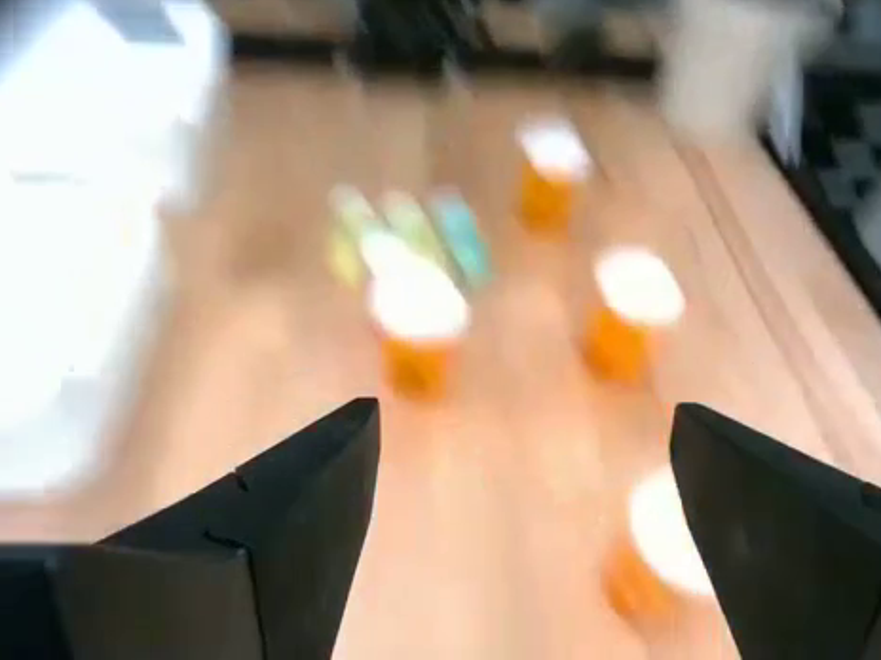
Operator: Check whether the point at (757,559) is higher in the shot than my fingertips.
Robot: no
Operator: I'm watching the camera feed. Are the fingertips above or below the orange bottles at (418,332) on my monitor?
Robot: below
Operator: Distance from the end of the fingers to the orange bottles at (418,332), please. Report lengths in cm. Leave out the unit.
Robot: 22.0
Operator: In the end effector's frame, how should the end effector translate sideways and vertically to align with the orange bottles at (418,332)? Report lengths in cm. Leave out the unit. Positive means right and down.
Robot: -4.0, 6.0
